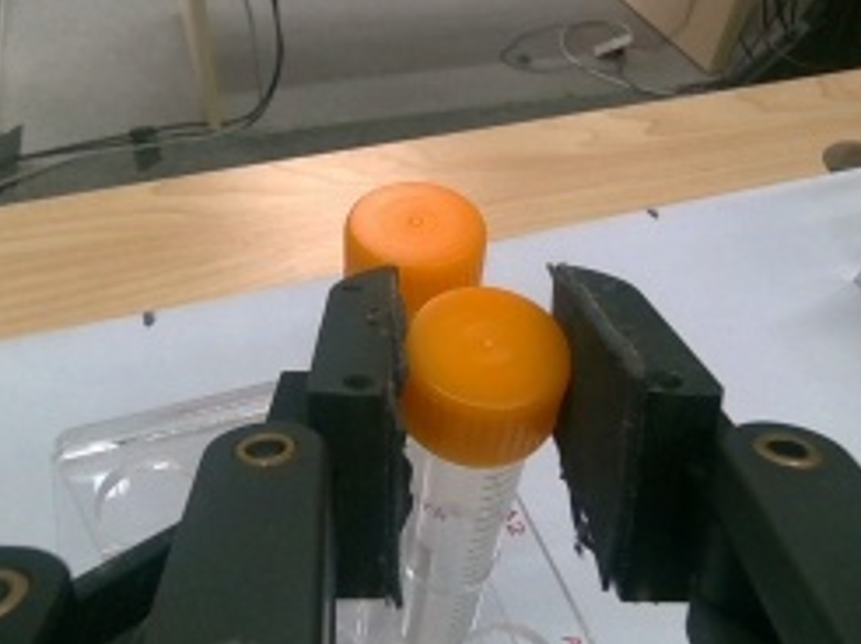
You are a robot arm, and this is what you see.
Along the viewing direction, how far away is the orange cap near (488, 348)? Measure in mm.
82mm.
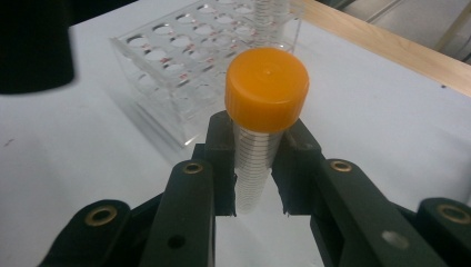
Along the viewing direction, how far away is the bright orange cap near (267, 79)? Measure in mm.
52mm.
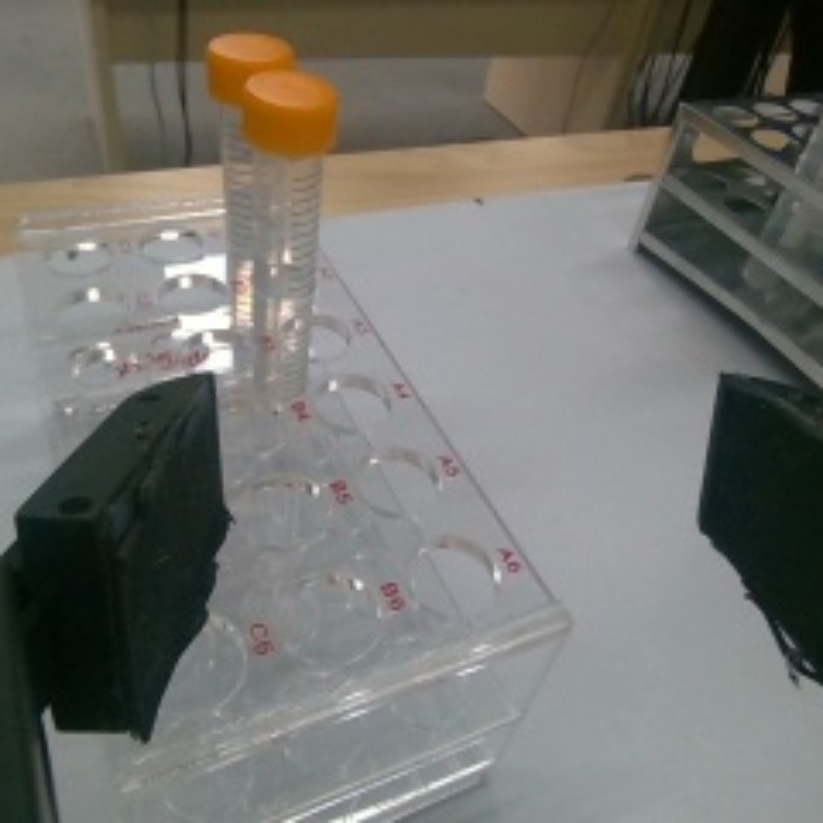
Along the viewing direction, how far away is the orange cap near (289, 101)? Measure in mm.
156mm.
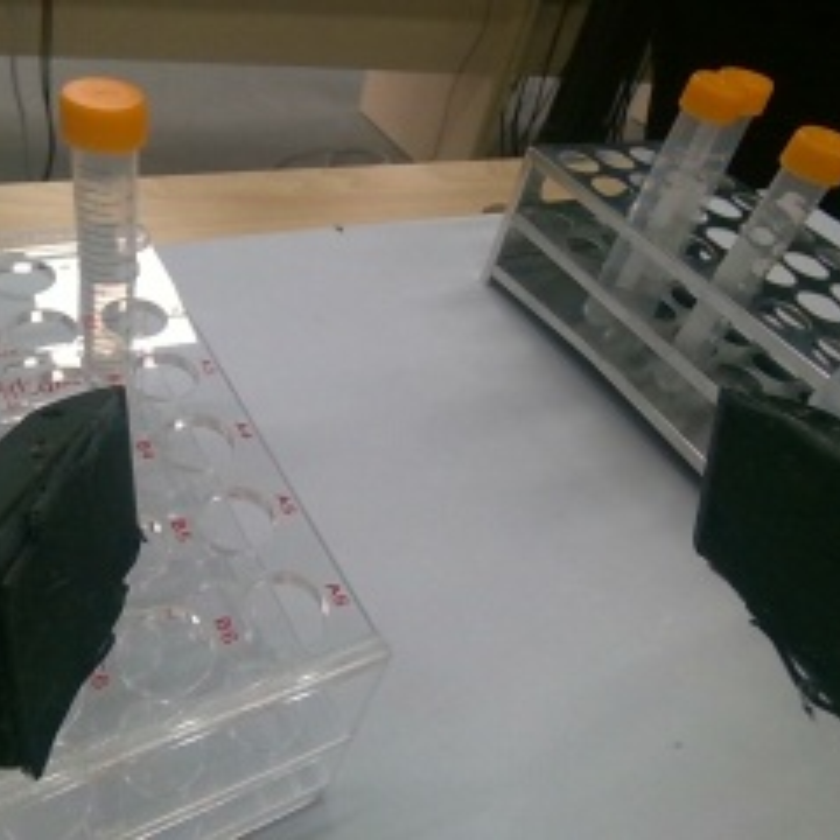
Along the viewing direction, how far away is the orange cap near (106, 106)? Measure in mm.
179mm.
